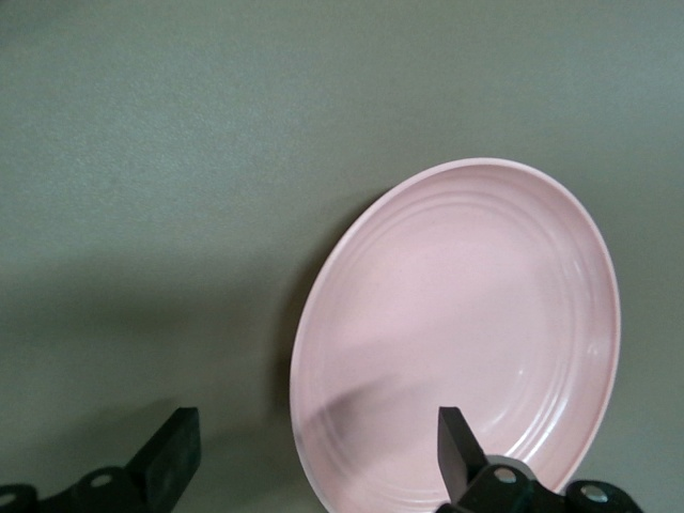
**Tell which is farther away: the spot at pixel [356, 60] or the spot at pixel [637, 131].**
spot at pixel [637, 131]

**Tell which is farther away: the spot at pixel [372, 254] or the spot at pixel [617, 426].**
spot at pixel [617, 426]

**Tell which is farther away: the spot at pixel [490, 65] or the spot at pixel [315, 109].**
spot at pixel [490, 65]

